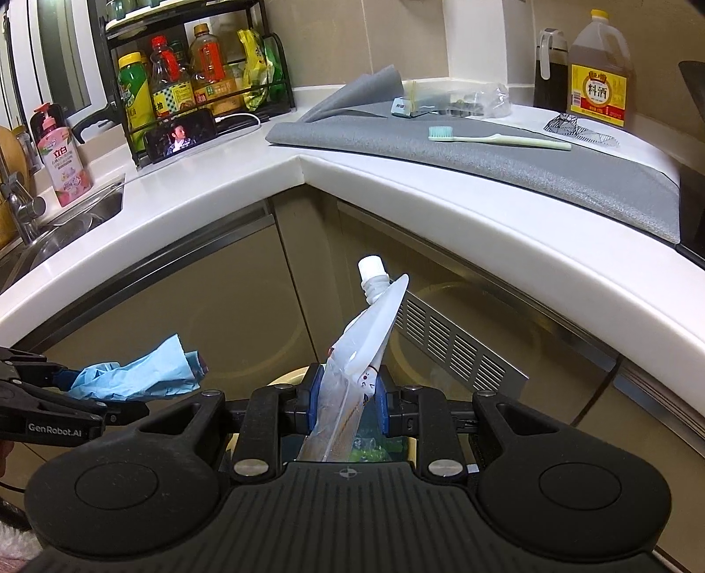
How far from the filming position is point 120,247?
29.3 cm

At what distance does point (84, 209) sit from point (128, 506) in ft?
2.391

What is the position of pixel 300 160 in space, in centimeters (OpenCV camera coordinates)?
(-6.4, -16.9, 38.4)

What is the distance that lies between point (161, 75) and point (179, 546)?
81.7cm

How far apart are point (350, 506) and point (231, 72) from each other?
848mm

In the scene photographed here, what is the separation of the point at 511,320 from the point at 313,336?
37.8 cm

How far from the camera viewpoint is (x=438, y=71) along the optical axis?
580 mm

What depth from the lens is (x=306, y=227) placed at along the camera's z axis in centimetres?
45.5

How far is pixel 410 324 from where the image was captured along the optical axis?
0.402m

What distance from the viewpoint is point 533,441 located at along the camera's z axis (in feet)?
0.199

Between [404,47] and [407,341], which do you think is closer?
[407,341]

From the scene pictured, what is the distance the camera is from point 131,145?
54.6cm

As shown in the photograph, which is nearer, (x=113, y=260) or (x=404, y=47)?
(x=113, y=260)

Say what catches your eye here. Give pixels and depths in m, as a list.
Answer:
- empty spouted drink pouch (357, 366): 0.129 m
- toothbrush (497, 138): 0.317 m

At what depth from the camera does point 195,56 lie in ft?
1.799

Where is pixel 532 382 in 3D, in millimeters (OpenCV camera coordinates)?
(162, 78, 259)

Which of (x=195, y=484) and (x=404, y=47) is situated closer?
(x=195, y=484)

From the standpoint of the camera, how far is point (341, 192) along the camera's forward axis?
0.344 meters
